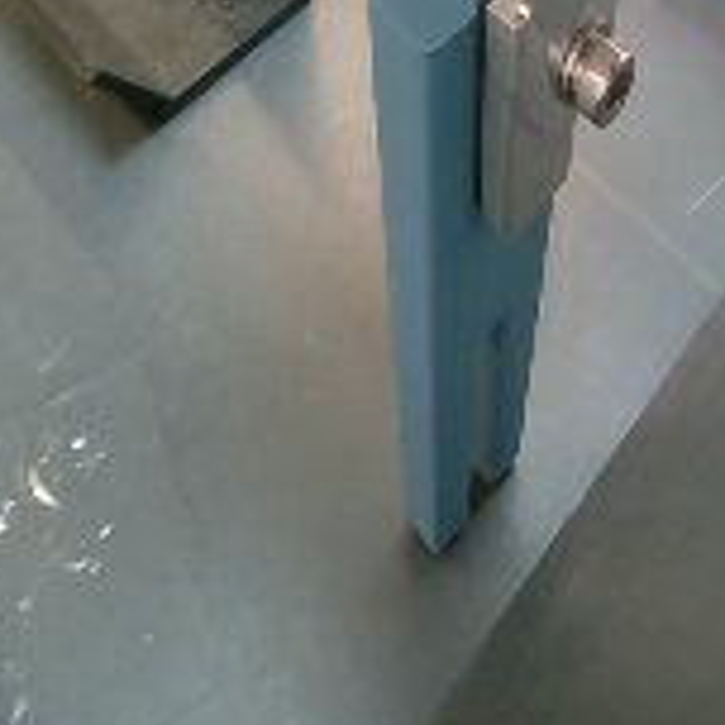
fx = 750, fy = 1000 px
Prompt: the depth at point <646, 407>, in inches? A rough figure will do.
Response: 10 in

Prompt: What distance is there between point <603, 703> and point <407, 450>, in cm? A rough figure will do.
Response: 7 cm

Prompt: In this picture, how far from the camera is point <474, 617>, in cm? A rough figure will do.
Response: 23 cm

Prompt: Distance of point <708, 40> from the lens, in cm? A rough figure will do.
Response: 32 cm

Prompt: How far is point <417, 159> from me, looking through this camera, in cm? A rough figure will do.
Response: 13 cm

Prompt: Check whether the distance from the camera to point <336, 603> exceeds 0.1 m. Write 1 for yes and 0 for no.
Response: 1

